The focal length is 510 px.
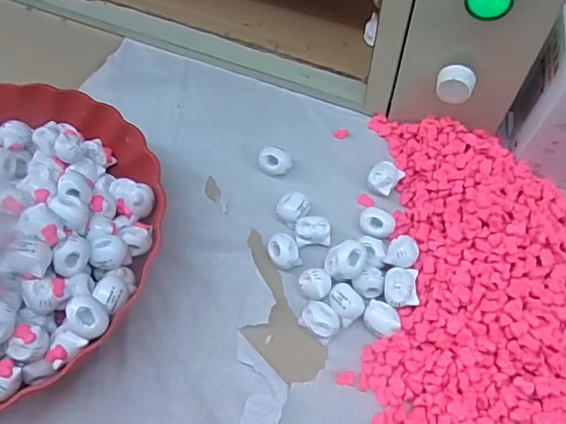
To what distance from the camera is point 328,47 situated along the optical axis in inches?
18.17

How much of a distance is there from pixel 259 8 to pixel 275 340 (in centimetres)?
33.0

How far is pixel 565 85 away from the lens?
32.7 cm

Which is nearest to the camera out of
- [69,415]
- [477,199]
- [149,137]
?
[69,415]

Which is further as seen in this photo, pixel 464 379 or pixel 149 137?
pixel 149 137

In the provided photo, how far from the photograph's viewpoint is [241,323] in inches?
13.41

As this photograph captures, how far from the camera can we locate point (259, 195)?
1.300 feet

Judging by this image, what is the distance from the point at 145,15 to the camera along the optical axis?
1.611 ft

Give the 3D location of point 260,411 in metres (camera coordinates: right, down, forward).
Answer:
(-0.014, 0.121, 0.310)

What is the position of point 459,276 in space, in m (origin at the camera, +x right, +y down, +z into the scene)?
(0.116, 0.042, 0.334)

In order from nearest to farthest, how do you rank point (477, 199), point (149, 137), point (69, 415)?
point (69, 415) → point (477, 199) → point (149, 137)

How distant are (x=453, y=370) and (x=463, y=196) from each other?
120mm

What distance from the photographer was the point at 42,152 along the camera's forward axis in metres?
0.373

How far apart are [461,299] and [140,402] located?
0.212 metres

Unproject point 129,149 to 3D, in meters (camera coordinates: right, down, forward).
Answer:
(-0.116, -0.048, 0.386)

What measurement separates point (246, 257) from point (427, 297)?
127 millimetres

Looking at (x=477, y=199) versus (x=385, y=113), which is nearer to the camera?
(x=477, y=199)

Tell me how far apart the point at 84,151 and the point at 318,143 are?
183 millimetres

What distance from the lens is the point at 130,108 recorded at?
0.443 m

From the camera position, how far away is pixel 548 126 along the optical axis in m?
0.352

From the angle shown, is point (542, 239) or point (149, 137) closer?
point (542, 239)

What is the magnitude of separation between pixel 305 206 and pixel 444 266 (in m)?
0.106

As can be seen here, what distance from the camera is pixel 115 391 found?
31.9 centimetres
